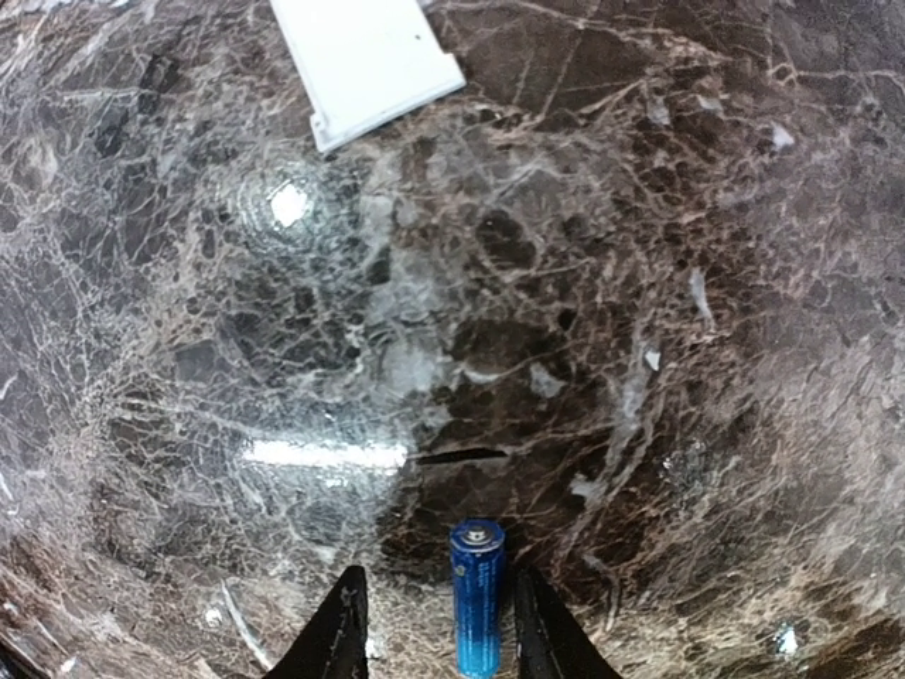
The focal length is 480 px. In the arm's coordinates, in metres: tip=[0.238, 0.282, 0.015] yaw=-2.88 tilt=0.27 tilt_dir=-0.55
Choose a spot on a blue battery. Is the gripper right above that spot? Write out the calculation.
Blue battery: pixel (475, 541)
Spot straight below the gripper: (444, 573)
Error right in the picture ≈ 0.007 m
Error up in the picture ≈ 0.016 m
Picture right, in the arm's axes = (cos(yaw), sin(yaw)) = (cos(-2.88), sin(-2.88)) = (-0.966, -0.259)
Picture up, in the arm's axes = (-sin(yaw), cos(yaw)) = (0.259, -0.966)
Move = error right × picture right + error up × picture up = 0.007 × (-0.966, -0.259) + 0.016 × (0.259, -0.966) = (-0.003, -0.017) m
Target = tip + move = (0.238, 0.282) + (-0.003, -0.017) = (0.235, 0.265) m
Length of the move = √((-0.003)² + (-0.017)²) = 0.017 m
Lined up (within 0.02 m)? 0.017 < 0.02, so yes
